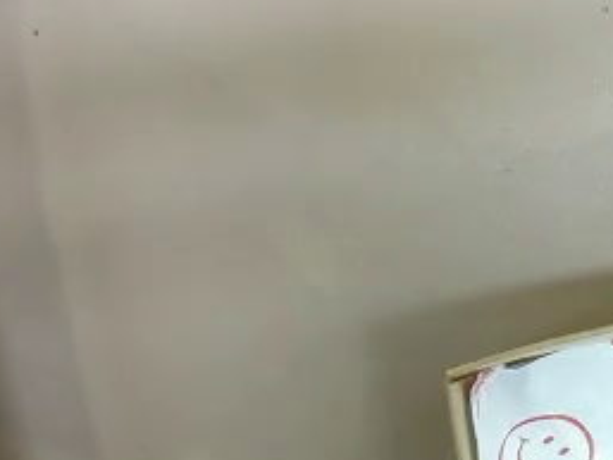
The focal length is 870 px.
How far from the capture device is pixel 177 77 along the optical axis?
156 mm

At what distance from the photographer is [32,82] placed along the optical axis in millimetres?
160

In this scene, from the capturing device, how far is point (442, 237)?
0.154 meters

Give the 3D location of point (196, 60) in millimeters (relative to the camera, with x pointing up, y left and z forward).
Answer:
(31, 20, 155)

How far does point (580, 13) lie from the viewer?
0.478ft

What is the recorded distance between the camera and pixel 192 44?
15.5 cm

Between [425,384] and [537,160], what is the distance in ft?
0.152

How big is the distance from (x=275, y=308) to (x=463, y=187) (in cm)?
4.1

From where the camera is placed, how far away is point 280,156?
15.6 cm

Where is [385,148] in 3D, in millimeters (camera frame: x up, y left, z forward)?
(14, -14, 153)

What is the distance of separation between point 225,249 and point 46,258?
3.6 centimetres

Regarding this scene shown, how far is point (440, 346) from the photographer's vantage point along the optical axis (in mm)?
157

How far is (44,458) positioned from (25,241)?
45 millimetres

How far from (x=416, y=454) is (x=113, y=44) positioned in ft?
0.316

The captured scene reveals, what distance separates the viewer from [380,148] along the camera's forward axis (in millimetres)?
153

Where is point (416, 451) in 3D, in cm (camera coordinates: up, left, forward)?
(-4.2, -2.0, 16.0)

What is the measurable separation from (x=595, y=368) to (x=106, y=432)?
0.315 ft

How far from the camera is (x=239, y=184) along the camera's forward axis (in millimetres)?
157
